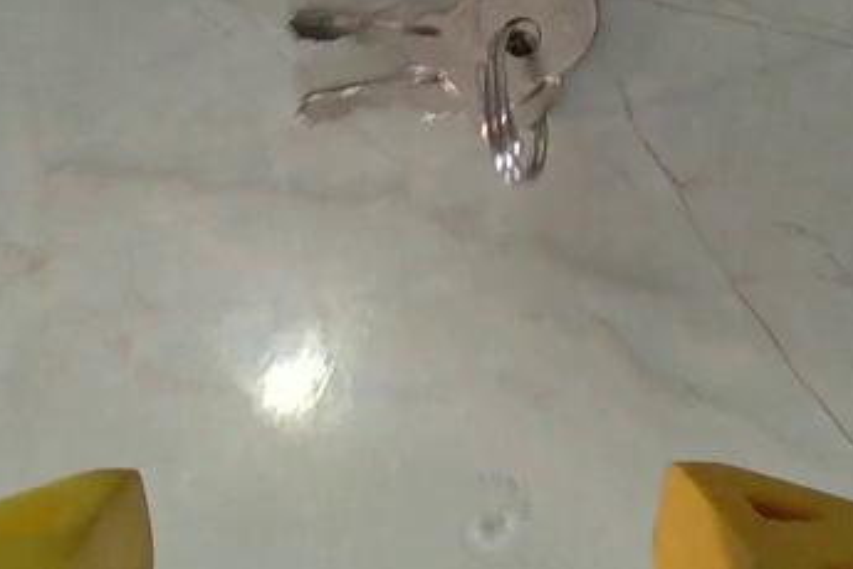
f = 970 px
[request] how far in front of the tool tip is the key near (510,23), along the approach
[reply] Approx. 2.5 inches
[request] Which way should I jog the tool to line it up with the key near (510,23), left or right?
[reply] Right
